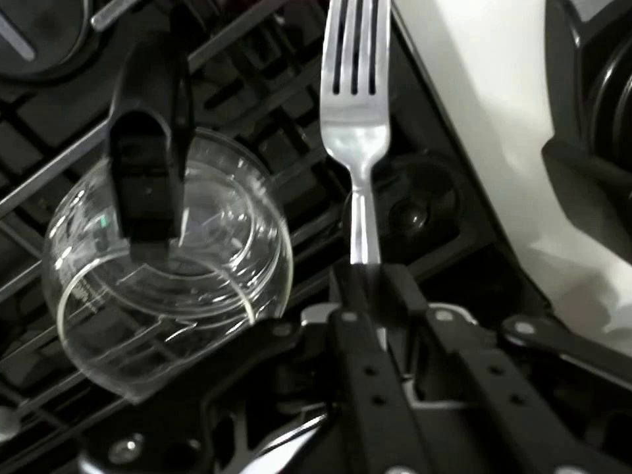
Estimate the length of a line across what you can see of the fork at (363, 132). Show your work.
Actual span: about 2.6 cm
Opposite edges: (320, 132), (389, 132)
Span in the image = 389 - 320 = 69 px
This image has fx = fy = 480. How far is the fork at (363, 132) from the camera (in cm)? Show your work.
Distance = focal length * actual span / span in the image = 480 * 2.6 / 69 = 18.1 cm
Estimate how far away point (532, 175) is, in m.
0.432
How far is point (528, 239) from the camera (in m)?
0.469
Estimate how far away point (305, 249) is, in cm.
44.2
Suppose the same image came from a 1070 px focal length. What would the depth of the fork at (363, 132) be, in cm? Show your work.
Distance = focal length * actual span / span in the image = 1070 * 2.6 / 69 = 40.3 cm
